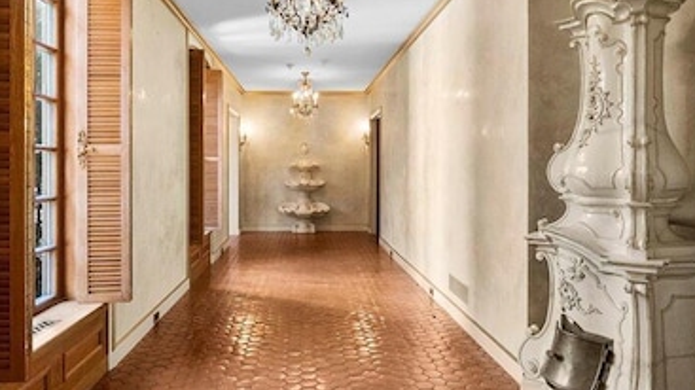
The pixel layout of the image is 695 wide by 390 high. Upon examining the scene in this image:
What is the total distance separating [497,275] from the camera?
388 cm

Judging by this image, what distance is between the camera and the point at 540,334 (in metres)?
2.78

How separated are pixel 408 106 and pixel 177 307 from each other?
3944mm

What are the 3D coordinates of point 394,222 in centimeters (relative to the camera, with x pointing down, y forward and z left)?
(41, 808, -71)

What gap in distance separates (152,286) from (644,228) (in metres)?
3.73

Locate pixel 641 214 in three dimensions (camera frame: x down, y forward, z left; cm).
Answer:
(8, 224, -122)

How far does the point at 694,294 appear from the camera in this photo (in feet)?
7.52

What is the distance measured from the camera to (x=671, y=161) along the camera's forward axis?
89.7 inches

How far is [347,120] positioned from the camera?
38.1 ft

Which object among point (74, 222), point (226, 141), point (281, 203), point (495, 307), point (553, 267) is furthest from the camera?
point (281, 203)

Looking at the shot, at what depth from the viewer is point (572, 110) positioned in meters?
3.34

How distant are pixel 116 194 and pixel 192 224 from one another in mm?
2703

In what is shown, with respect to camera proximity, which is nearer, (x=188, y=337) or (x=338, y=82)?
(x=188, y=337)

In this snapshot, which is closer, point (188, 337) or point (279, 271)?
point (188, 337)

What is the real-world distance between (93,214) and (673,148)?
10.3 ft

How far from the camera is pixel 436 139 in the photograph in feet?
18.1

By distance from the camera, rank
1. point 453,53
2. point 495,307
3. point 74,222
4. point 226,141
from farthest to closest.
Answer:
point 226,141 → point 453,53 → point 495,307 → point 74,222

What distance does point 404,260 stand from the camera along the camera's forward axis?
7.37 meters

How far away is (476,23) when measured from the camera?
421cm

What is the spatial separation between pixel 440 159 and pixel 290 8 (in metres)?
2.66

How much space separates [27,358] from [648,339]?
2.53m

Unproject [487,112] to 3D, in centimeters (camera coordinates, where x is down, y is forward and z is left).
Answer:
(-65, 403, -107)

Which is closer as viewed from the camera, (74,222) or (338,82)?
(74,222)
